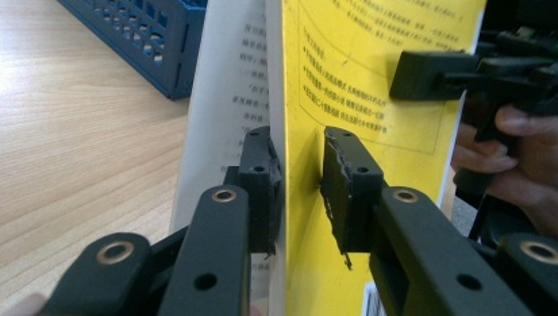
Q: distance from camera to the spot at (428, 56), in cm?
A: 15.0cm.
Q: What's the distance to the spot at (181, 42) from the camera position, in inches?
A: I'd estimate 9.9in.
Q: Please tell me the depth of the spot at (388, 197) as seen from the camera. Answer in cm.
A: 7.2cm.
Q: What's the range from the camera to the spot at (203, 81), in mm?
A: It's 125mm away.
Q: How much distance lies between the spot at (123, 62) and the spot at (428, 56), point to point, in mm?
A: roughly 286mm
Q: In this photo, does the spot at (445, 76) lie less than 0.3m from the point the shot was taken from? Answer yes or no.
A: yes
